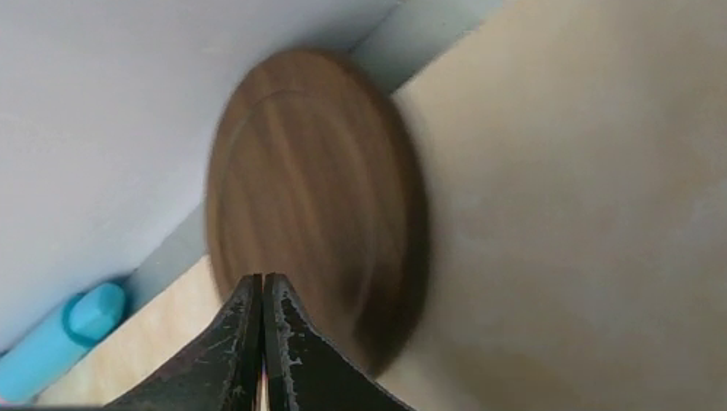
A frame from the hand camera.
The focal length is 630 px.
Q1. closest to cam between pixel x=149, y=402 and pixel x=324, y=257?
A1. pixel x=149, y=402

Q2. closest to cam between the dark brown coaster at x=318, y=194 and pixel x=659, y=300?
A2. pixel x=659, y=300

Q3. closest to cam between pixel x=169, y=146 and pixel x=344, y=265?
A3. pixel x=344, y=265

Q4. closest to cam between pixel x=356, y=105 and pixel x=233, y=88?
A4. pixel x=356, y=105

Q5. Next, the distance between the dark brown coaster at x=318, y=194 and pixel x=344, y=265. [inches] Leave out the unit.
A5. 0.7

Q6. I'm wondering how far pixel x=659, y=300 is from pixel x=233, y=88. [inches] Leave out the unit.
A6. 5.0

